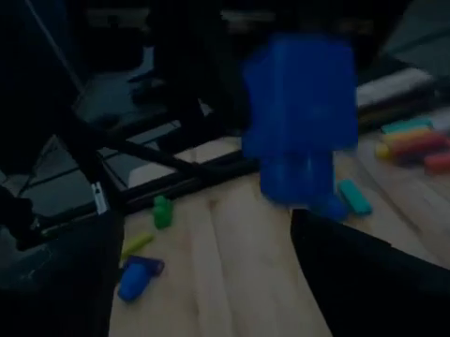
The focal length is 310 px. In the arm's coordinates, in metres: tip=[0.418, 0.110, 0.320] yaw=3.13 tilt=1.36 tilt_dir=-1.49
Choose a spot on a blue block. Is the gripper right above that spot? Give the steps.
Blue block: at (301, 111)
Going straight down, the gripper lands: below the image
Offset right in the image ~ 0.041 m
Offset up in the image ~ 0.015 m
Image right, in the arm's axes = (cos(yaw), sin(yaw)) = (cos(3.13), sin(3.13)) = (-1.000, 0.012)
Image up, in the arm's axes = (-sin(yaw), cos(yaw)) = (-0.012, -1.000)
Move = offset right * image right + offset up * image up = 0.041 * (-1.000, 0.012) + 0.015 * (-0.012, -1.000) = (-0.041, -0.015) m
Target = tip + move = (0.418, 0.110) + (-0.041, -0.015) = (0.377, 0.095) m
Distance to move = sqrt((-0.041)**2 + (-0.015)**2) = 0.044 m
Lined up (within 0.02 m)? 0.044 >= 0.02, so no
